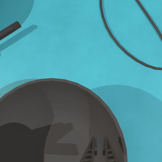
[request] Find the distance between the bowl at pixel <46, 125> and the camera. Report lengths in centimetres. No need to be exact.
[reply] It's about 23 cm away.
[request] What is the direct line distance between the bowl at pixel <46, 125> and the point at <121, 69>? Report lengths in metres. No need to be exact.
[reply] Looks like 0.12 m.
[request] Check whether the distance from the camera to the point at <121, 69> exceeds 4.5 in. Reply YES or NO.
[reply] YES.
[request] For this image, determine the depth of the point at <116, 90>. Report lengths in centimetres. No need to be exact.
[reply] Close to 22 cm.
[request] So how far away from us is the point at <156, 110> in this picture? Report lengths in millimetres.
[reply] Close to 204 mm.
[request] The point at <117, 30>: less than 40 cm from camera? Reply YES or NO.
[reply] YES.
